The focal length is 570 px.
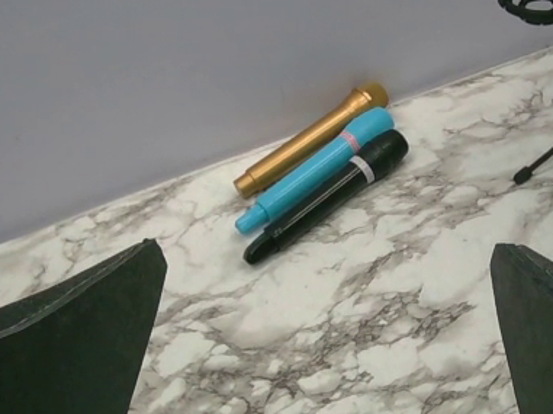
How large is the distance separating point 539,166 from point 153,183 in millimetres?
487

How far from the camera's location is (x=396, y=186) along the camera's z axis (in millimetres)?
669

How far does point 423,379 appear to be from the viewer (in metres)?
0.506

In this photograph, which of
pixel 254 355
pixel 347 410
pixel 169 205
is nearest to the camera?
pixel 347 410

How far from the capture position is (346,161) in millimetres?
672

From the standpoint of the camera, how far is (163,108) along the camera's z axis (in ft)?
2.288

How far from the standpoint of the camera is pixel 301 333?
570mm

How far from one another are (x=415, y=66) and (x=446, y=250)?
284 mm

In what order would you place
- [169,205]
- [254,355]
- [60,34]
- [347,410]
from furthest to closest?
[169,205]
[60,34]
[254,355]
[347,410]

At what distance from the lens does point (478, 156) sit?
26.41 inches

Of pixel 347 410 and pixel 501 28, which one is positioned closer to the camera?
pixel 347 410

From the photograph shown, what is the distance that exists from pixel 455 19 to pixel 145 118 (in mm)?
411

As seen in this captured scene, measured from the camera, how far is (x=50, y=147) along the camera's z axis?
0.695 meters

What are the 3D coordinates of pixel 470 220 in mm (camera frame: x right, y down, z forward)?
(215, 15, 610)

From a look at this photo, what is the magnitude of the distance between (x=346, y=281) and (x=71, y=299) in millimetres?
504

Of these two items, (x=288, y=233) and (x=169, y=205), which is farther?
(x=169, y=205)

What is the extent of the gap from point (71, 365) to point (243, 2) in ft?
1.908

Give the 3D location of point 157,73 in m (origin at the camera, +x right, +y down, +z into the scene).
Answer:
(-0.133, -0.152, 0.664)

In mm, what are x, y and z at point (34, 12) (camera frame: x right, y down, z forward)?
(-237, -192, 588)

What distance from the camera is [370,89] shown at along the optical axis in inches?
28.75

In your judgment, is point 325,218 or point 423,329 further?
point 325,218

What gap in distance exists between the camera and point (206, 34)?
64.7 centimetres

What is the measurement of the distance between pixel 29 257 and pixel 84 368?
67.2 centimetres
